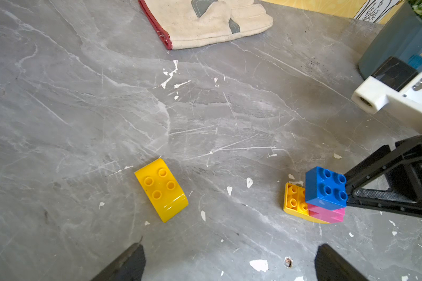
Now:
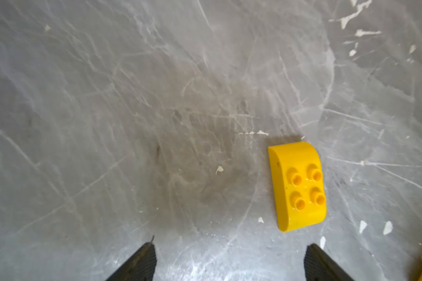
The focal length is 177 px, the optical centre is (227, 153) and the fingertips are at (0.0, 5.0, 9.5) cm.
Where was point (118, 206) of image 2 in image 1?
[18, 270]
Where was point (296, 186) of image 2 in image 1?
[150, 185]
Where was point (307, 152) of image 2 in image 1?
[156, 162]
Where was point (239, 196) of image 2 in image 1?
[123, 215]
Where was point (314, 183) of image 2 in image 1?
[164, 178]
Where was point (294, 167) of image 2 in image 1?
[147, 175]
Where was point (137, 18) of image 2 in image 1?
[10, 141]
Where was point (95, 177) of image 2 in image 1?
out of view
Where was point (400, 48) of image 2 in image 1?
[207, 82]
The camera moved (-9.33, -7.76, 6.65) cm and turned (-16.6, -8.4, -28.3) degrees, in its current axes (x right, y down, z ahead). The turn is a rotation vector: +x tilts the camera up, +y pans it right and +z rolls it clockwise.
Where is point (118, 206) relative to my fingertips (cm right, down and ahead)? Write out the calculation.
Same point in image 1: (18, 270)
Lens distortion: small
Corrected for the turn = (18, 270) rotated by (16.6, 8.4, 28.3) degrees = (67, 116)
Parallax in y = 116 − 206 = -90 px
Pixels from centre = 116 − 153 = -37 px
Depth = (focal length × move down − pixels from centre × move ahead) ÷ parallax = (177 × (-7.76) − (-37) × 6.65) ÷ (-90) = (-1373.52 − (-246.05)) ÷ (-90) = -1127.47 ÷ (-90) = 12.5 cm
Right of the camera ≈ -7.7 cm
Down from the camera ≈ 3.5 cm
Offset = (right, down, depth) − fingertips = (-7.7, 3.5, 12.5) − (0.0, 5.0, 9.5) = (-7.7, -1.5, 3.0) cm
Between the fingers? no
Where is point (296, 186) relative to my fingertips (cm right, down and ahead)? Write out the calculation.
Same point in image 1: (150, 185)
Lens distortion: small
Corrected for the turn = (150, 185) rotated by (16.6, 8.4, 28.3) degrees = (184, 102)
Parallax in x = 184 − 296 = -112 px
Pixels from centre = 184 − 227 = -43 px
Depth = (focal length × move right − pixels from centre × move ahead) ÷ parallax = (177 × (-9.33) − (-43) × 6.65) ÷ (-112) = (-1651.41 − (-285.95)) ÷ (-112) = -1365.46 ÷ (-112) = 12.2 cm
Right of the camera ≈ 4.7 cm
Down from the camera ≈ 2.1 cm
Offset = (right, down, depth) − fingertips = (4.7, 2.1, 12.2) − (0.0, 5.0, 9.5) = (4.7, -2.9, 2.7) cm
Between the fingers? no
